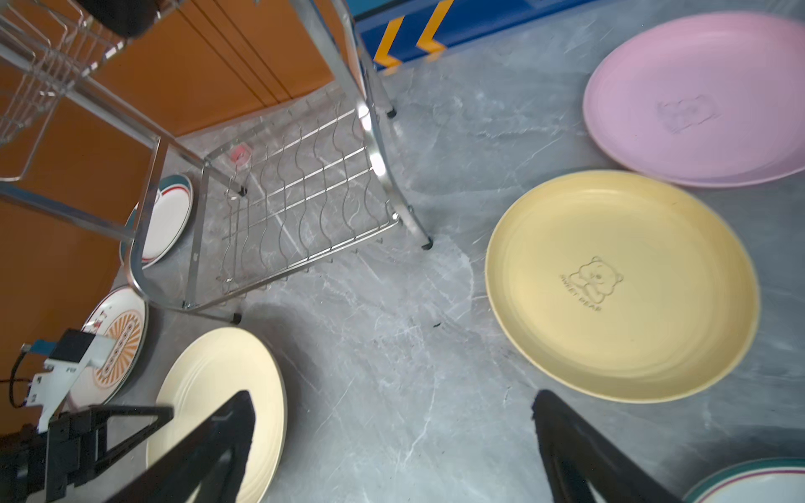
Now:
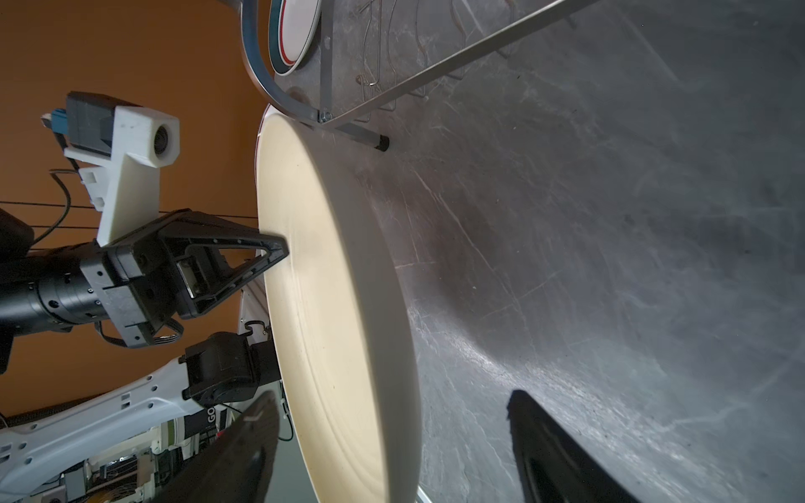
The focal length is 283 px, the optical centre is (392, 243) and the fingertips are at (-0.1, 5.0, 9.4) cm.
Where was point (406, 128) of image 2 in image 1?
[255, 306]
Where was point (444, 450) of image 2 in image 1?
out of view
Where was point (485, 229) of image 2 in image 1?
[311, 365]
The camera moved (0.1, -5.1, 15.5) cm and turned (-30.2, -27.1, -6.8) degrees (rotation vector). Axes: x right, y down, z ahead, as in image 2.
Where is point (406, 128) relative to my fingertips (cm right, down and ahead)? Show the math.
Same point in image 1: (255, 306)
Lens distortion: small, but non-square pixels can throw off triangulation
Estimated depth: about 29.9 cm
Right of the camera: about 1.4 cm
Down from the camera: about -11.5 cm
From the fingertips = (right, down, depth) - fingertips = (1.4, -11.5, 29.9) - (-0.1, 5.0, 9.4) = (1.5, -16.5, 20.5) cm
Between the fingers? no
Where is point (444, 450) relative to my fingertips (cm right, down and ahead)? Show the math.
Same point in image 1: out of view, so can't triangulate
Estimated depth: about 26.3 cm
Right of the camera: about 4.8 cm
Down from the camera: about 18.1 cm
From the fingertips = (right, down, depth) - fingertips = (4.8, 18.1, 26.3) - (-0.1, 5.0, 9.4) = (4.9, 13.1, 16.9) cm
Between the fingers? no
